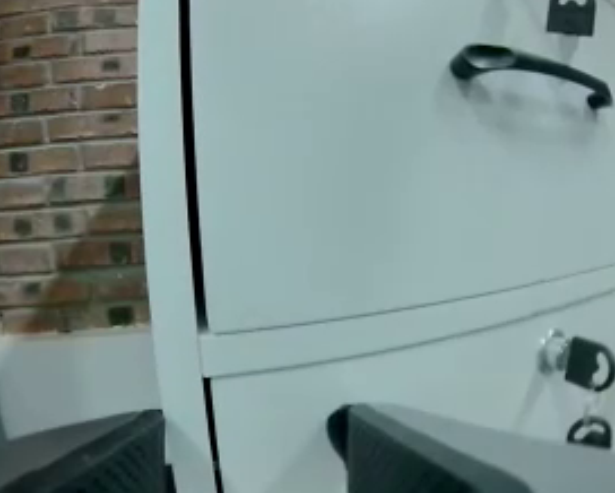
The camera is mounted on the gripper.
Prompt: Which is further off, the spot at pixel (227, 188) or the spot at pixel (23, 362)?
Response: Looks like the spot at pixel (23, 362).

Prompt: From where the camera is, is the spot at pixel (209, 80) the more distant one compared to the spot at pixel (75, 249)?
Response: No.

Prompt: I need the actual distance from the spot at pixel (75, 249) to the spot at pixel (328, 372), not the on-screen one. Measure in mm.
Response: 590 mm or so.

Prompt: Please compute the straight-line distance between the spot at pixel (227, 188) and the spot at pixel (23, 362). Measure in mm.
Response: They're about 643 mm apart.

